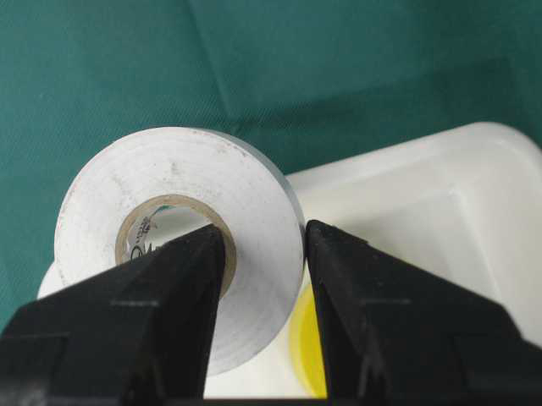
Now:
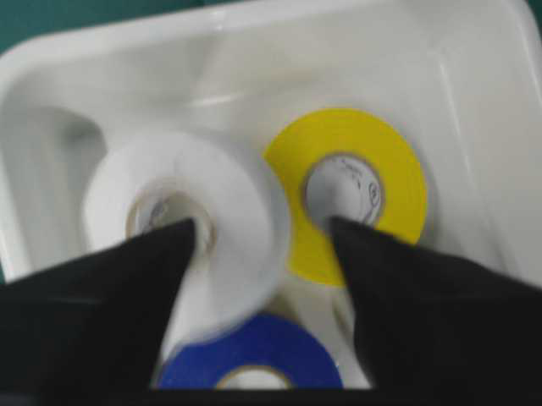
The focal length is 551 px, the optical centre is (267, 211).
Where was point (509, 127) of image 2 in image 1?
[534, 244]
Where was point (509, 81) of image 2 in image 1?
[532, 202]
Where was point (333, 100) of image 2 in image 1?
[363, 219]
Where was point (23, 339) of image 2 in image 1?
on the gripper
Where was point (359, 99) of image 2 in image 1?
[387, 216]
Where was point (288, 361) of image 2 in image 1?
out of view
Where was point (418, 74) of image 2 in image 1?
[442, 187]
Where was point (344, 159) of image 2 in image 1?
hidden
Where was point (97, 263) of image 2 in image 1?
on the gripper
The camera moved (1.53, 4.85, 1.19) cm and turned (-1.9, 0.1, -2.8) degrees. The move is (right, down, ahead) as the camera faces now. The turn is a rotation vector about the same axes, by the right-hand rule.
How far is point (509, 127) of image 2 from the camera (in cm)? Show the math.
In image 1: (534, 244)
Lens distortion: small
With the camera's turn undone = (534, 244) rotated by (1.9, -0.1, 2.8) degrees = (531, 239)
Shift in y = 239 - 127 = 112 px
Pixels from centre = 239 - 211 = 28 px
Depth = (focal length · move down - pixels from centre · move ahead) / shift = (551 · 4.85 - 28 · 1.19) / 112 = (2672.35 - 33.32) / 112 = 2639.03 / 112 = 23.6 cm
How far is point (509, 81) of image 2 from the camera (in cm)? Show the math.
In image 1: (532, 202)
Lens distortion: small
With the camera's turn undone = (532, 202) rotated by (1.9, -0.1, 2.8) degrees = (532, 197)
Shift in y = 197 - 81 = 116 px
Pixels from centre = 197 - 211 = -14 px
Depth = (focal length · move down - pixels from centre · move ahead) / shift = (551 · 4.85 - (-14) · 1.19) / 116 = (2672.35 - (-16.66)) / 116 = 2689.01 / 116 = 23.2 cm
